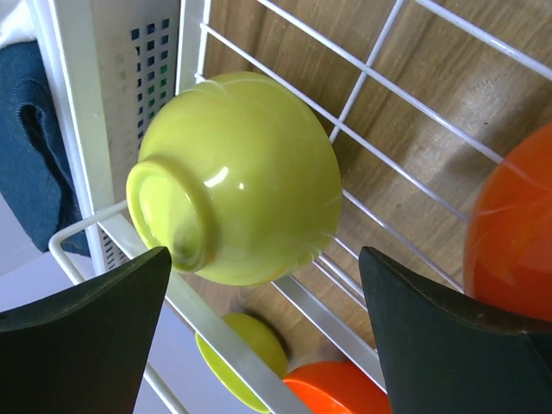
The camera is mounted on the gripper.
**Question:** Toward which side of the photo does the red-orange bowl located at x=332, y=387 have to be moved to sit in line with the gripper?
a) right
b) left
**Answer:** b)

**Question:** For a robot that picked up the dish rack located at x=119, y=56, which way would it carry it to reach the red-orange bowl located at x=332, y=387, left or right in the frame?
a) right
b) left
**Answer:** a)

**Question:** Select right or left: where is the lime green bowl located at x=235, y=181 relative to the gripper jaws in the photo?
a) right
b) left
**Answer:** b)

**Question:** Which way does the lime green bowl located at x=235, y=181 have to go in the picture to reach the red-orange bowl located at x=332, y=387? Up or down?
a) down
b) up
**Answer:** a)

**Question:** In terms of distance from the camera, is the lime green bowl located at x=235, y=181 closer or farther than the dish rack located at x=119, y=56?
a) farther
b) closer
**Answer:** b)

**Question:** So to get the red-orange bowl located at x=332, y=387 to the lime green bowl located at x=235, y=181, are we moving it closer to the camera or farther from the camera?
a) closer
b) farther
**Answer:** a)

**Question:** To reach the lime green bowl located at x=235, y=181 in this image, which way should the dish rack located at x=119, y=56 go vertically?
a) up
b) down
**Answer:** b)

